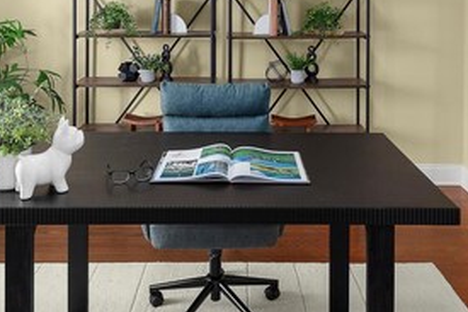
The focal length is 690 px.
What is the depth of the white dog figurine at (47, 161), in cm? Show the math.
Opposite edges: (19, 197), (84, 135)
Physical size ~ 23.8 cm
Apparent size = sqrt((84 - 19)**2 + (197 - 135)**2) = 90 px
Depth = focal length * physical size / apparent size = 690 * 23.8 / 90 = 182.5 cm
